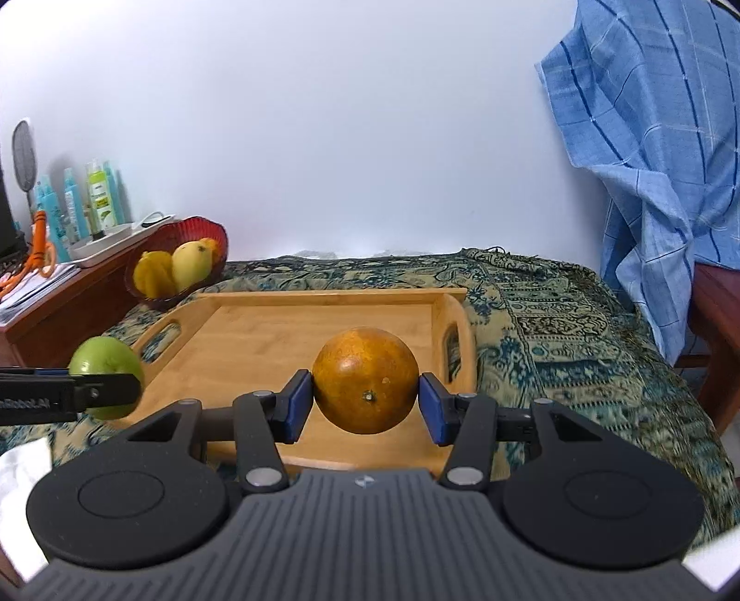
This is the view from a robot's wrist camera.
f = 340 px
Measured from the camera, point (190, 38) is twenty-two inches away.
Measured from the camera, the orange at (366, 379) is five inches away.
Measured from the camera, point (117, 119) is twenty-seven inches away.
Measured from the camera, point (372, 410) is five inches away.
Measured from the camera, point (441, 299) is sixteen inches away.
